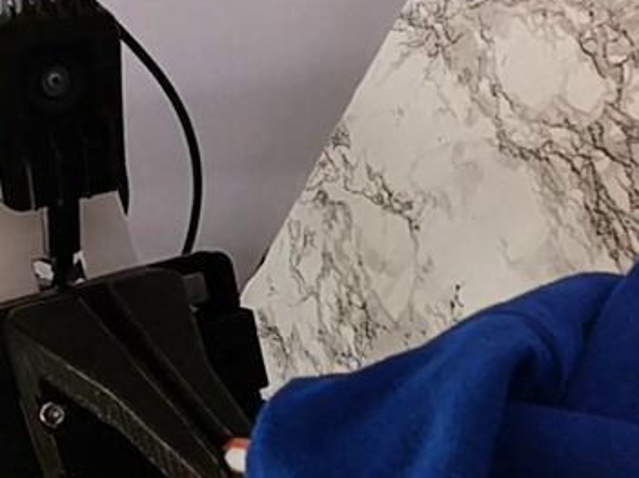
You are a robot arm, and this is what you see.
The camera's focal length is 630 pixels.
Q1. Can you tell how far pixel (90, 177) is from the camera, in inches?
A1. 6.1

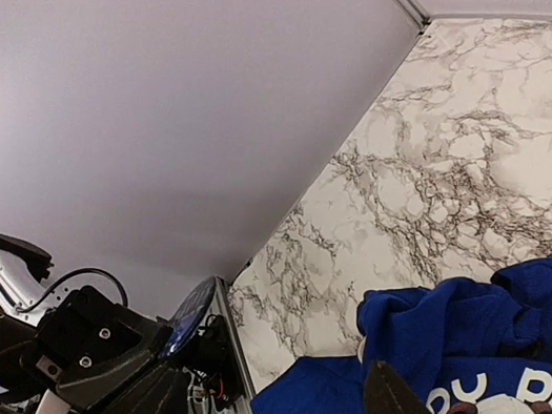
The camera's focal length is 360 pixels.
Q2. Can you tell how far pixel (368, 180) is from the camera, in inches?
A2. 21.7

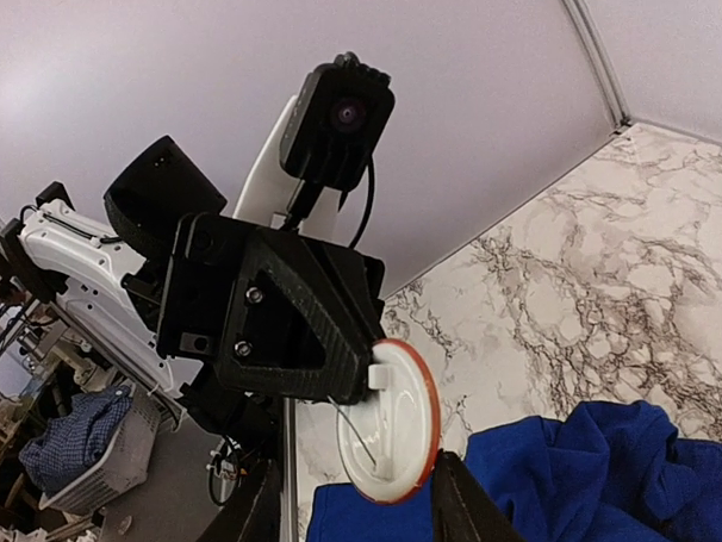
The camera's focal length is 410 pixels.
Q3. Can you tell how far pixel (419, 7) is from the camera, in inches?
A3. 20.3

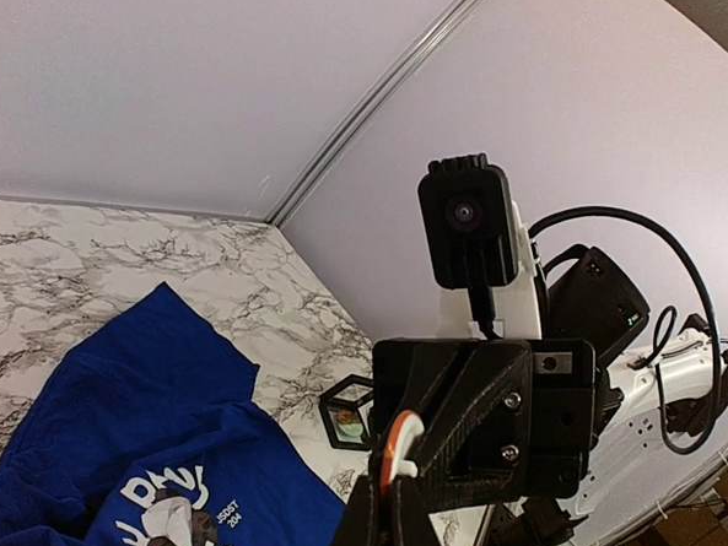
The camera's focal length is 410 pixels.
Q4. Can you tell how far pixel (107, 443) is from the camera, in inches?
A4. 11.5

